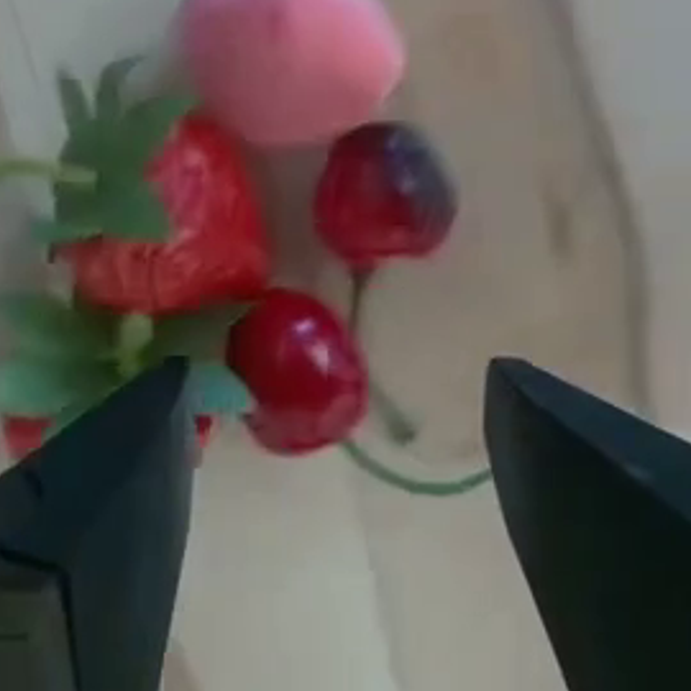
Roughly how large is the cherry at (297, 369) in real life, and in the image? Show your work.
Physical size: about 2.5 cm
Opposite edges: (272, 289), (322, 445)
Size in the image = sqrt((322 - 272)^2 + (445 - 289)^2) = 164 px
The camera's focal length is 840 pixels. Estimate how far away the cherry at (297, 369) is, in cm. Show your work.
Distance from the camera = focal length * physical size / size in the image = 840 * 2.5 / 164 = 12.8 cm
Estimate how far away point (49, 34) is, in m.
0.141
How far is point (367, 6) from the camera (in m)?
0.119
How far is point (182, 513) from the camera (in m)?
0.091
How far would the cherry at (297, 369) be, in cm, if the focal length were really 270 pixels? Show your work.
Distance from the camera = focal length * physical size / size in the image = 270 * 2.5 / 164 = 4.1 cm
